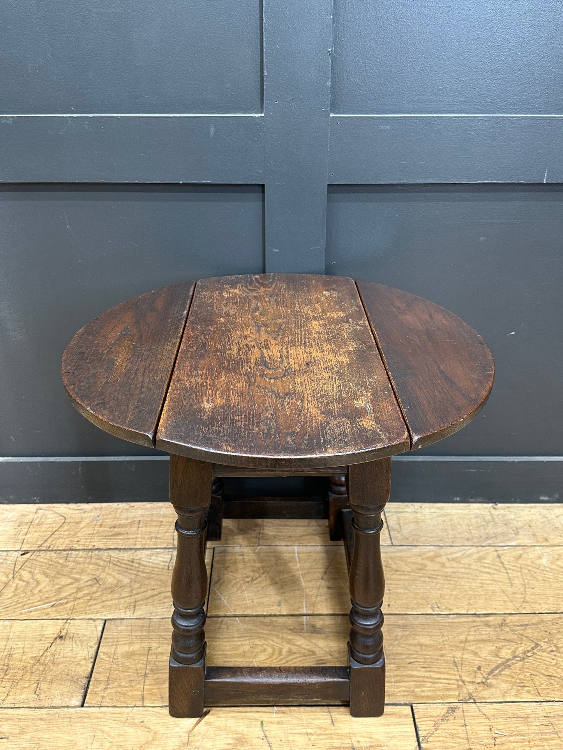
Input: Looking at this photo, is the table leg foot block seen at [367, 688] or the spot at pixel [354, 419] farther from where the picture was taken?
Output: The more distant is the table leg foot block seen at [367, 688].
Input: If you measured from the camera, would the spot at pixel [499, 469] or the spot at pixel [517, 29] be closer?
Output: The spot at pixel [517, 29] is closer.
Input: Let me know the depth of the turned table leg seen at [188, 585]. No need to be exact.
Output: I'd estimate 1.2 m.
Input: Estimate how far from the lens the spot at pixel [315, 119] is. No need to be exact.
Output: That's 1.4 m.
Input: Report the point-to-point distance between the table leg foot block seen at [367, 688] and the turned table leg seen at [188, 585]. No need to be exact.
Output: About 0.3 m.
